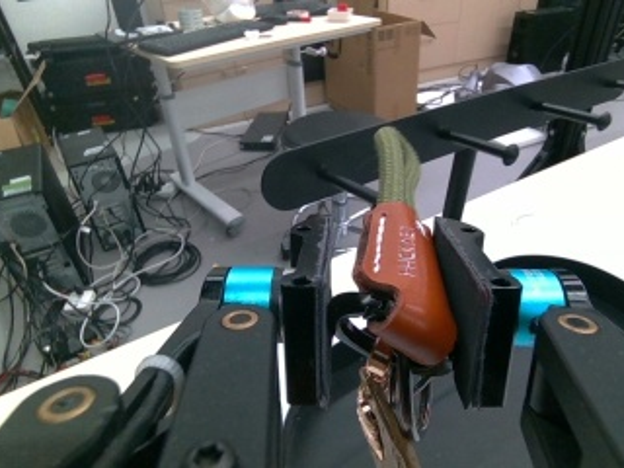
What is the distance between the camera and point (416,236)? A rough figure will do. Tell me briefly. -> Close to 0.1 m.
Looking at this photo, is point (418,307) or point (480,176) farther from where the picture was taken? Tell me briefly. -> Looks like point (480,176).
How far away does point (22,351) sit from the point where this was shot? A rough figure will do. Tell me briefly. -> 1.2 m from the camera.
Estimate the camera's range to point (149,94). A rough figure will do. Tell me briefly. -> About 2.4 m.
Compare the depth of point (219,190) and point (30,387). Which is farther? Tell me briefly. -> Point (219,190).
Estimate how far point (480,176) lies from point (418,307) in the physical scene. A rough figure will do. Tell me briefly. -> My estimate is 1.9 m.
